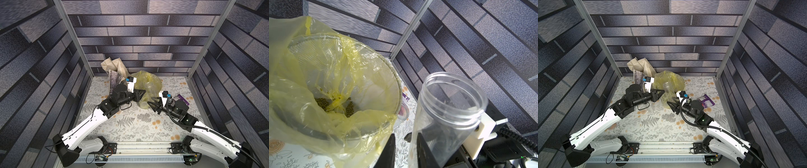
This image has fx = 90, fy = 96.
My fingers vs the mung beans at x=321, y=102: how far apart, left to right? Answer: left by 251 mm
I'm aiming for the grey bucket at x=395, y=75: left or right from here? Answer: left
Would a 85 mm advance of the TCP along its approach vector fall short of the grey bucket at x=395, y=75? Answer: yes
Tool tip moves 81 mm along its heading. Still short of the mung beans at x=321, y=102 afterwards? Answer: yes
